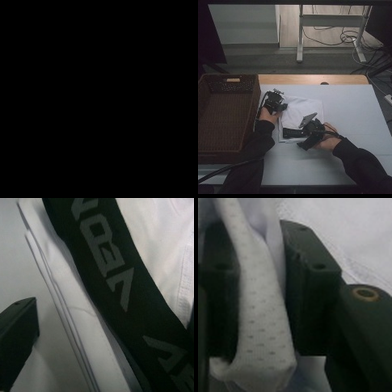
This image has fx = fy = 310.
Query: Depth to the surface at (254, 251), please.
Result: 81 mm
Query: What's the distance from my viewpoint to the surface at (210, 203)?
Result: 90 mm
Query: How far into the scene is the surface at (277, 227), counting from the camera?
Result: 92 mm
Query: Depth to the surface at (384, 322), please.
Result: 71 mm
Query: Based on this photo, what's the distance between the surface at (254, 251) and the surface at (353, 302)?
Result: 28 mm
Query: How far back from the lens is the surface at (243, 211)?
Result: 87 mm
